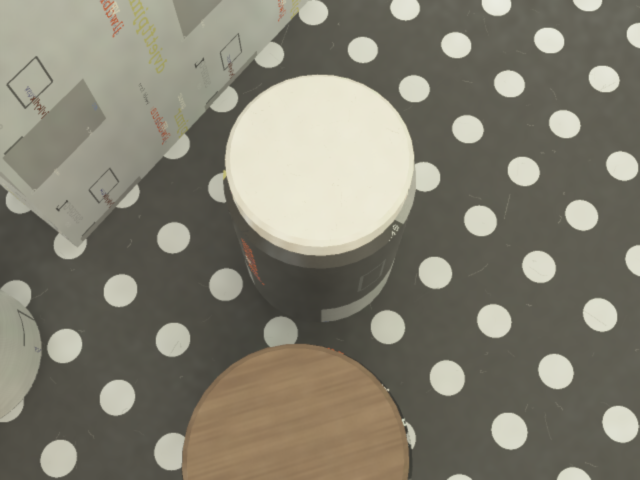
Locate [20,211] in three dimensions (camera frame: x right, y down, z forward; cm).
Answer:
(-16.8, -1.6, 41.0)

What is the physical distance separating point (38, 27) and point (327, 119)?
4.47 inches

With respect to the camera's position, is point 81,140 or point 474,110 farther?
point 474,110

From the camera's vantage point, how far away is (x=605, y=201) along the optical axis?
1.354ft

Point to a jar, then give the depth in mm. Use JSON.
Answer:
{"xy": [319, 194], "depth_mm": 279}

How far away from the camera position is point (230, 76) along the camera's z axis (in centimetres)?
42.9

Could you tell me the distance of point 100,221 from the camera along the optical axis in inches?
15.99

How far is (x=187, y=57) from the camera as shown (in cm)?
37.5

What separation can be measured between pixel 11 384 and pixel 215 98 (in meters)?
0.193

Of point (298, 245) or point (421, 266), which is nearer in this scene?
point (298, 245)

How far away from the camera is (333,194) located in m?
0.279

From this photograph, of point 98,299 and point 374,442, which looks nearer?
point 374,442

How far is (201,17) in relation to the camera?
362 mm

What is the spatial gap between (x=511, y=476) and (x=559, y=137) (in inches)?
7.60

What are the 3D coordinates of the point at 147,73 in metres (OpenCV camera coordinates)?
(-0.083, -0.080, 0.353)

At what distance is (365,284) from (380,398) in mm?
86

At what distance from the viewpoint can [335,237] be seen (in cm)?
27.3

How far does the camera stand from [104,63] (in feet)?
1.047
